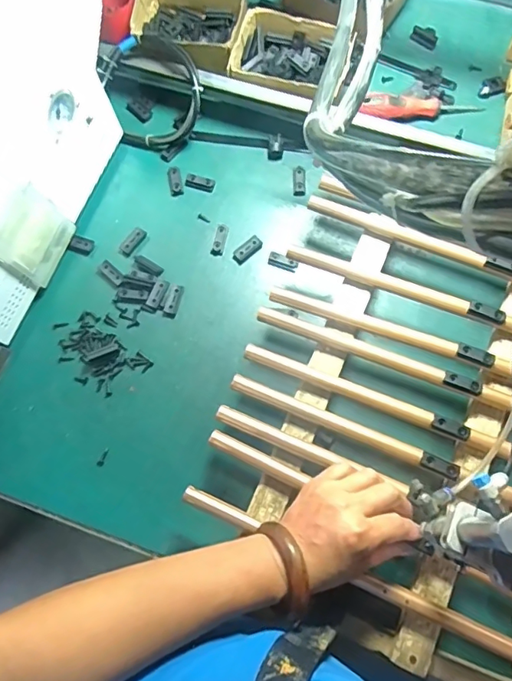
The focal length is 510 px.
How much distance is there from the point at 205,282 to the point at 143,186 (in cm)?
15.4

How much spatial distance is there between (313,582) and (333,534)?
0.042m

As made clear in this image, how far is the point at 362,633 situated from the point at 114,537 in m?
0.264

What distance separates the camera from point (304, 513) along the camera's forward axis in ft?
1.414

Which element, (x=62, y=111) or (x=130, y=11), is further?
(x=130, y=11)

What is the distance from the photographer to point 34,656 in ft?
1.026

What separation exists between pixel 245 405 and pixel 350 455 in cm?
12.5

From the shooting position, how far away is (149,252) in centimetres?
62.0

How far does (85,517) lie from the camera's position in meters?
0.547

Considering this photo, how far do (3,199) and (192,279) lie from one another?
8.37 inches

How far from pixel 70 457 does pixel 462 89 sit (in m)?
0.657

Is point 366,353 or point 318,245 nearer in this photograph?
point 366,353

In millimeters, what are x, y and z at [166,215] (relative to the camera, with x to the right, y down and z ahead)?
(-110, -155, 629)

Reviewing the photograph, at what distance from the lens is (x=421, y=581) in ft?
1.533

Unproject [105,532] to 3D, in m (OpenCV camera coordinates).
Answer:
(-0.159, 0.203, 0.540)

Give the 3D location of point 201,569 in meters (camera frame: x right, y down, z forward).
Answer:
(-0.043, 0.179, 0.396)

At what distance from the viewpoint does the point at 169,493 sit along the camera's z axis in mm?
547

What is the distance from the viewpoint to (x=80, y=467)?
0.560 meters

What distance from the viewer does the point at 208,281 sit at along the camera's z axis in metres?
0.603

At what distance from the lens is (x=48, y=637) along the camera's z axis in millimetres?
324

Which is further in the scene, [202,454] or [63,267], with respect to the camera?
[63,267]
